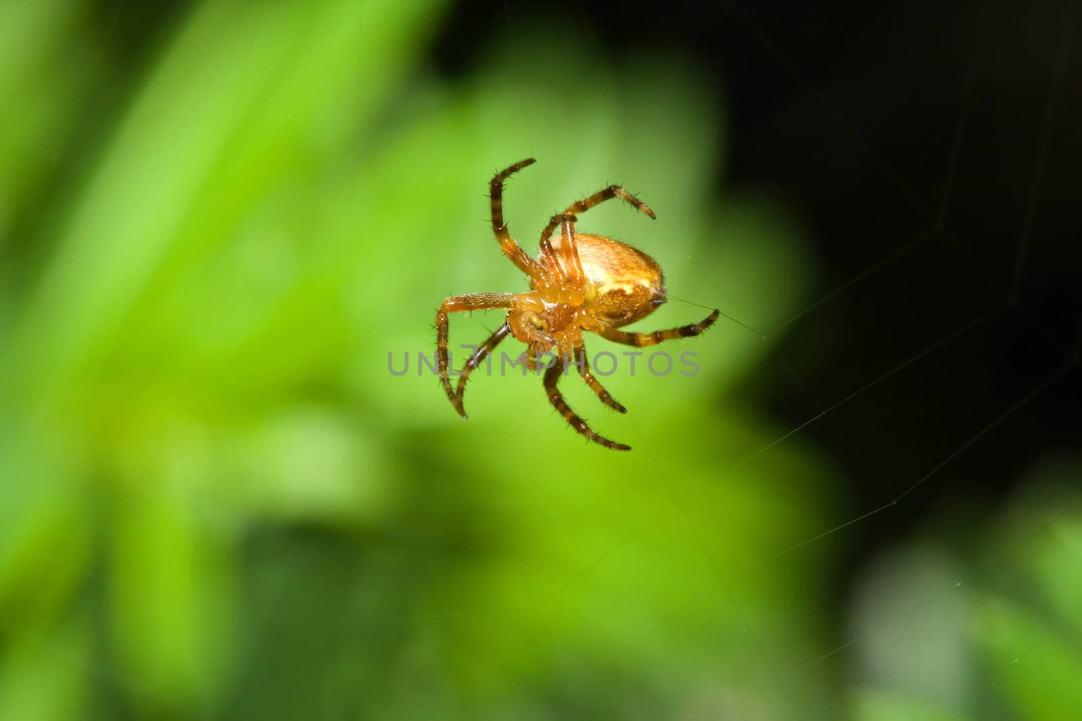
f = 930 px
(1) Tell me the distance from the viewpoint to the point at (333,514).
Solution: Depth: 3.6 centimeters.
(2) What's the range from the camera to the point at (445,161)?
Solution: The camera is 3.9 centimeters from the point at (445,161).
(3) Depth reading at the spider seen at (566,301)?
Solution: 4.2 centimeters from the camera.
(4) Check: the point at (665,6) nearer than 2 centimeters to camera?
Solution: no
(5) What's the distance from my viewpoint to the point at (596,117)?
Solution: It's roughly 4.1 centimeters from the lens.
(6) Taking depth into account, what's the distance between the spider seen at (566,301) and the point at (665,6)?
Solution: ~1.8 centimeters
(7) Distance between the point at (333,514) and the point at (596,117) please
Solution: Roughly 2.0 centimeters.
